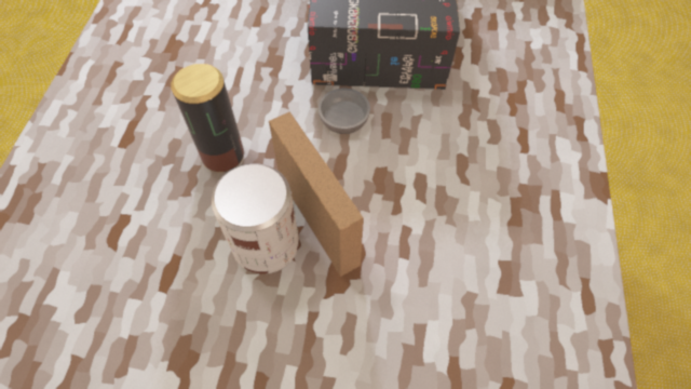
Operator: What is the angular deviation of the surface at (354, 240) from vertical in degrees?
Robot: 0°
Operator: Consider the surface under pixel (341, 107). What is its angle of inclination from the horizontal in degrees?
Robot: 1°
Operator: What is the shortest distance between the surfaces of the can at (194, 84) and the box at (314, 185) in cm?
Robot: 5 cm
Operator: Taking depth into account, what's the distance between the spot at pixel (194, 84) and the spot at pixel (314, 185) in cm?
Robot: 16 cm
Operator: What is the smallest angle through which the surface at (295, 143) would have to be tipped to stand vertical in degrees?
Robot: 90°
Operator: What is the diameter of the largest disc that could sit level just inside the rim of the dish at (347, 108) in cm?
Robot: 6 cm
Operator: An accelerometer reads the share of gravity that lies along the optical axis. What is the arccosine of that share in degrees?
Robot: 31°
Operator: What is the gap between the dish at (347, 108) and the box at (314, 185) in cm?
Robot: 7 cm
